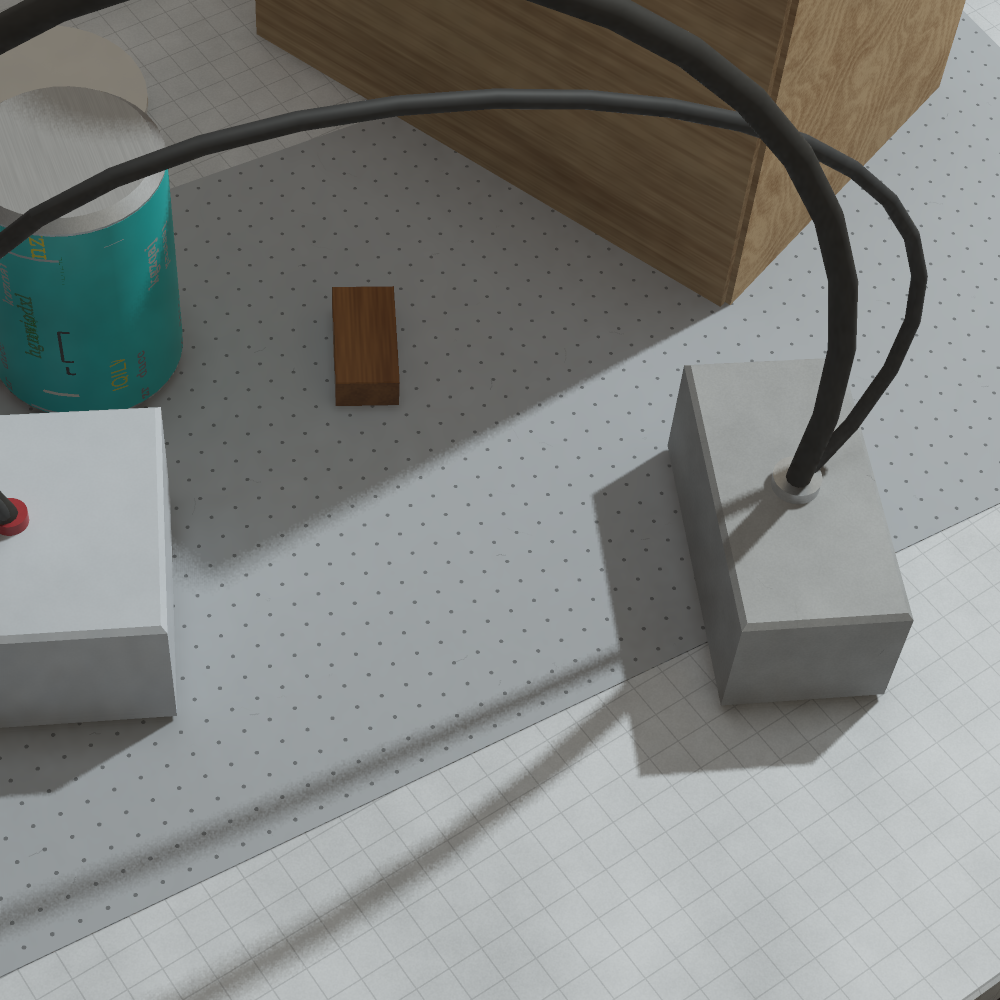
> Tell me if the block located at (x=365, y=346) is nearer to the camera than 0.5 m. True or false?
False
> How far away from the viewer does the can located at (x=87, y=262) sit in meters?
0.746 m
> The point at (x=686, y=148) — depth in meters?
0.825 m
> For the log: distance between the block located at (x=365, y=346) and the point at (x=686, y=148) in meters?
0.147 m
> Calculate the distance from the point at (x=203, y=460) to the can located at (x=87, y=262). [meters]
0.100 m
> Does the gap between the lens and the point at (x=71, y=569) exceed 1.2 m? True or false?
False
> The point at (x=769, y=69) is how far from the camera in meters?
0.771 m
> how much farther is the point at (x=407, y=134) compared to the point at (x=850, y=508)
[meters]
0.172 m
